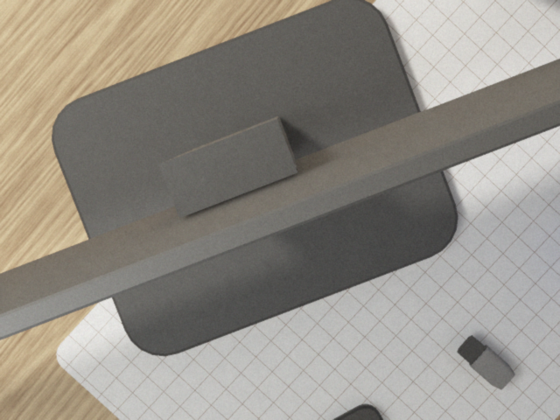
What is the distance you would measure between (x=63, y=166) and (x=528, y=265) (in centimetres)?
29.6

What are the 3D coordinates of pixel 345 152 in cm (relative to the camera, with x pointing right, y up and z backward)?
(3.1, 2.7, -69.2)

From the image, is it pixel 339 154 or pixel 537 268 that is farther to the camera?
pixel 537 268

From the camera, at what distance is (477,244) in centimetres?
92.3

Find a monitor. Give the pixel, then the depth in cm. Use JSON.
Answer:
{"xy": [318, 106], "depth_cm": 90.7}

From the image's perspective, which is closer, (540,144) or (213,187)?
(213,187)

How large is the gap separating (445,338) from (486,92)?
0.221m

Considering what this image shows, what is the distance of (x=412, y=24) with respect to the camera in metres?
0.913

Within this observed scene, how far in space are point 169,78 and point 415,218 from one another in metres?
0.174

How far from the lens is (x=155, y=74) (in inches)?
35.66

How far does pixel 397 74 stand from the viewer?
2.971 ft

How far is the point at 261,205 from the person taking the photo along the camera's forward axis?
0.533 m

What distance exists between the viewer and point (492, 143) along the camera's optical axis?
18.87 inches

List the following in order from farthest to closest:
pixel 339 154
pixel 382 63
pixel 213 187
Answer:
pixel 382 63 > pixel 339 154 > pixel 213 187

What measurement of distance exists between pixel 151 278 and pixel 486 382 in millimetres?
485

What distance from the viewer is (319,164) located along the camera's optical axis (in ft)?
2.189

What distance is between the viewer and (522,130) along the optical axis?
47.9 cm

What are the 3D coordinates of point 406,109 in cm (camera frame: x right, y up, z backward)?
(7.8, 6.2, -90.7)
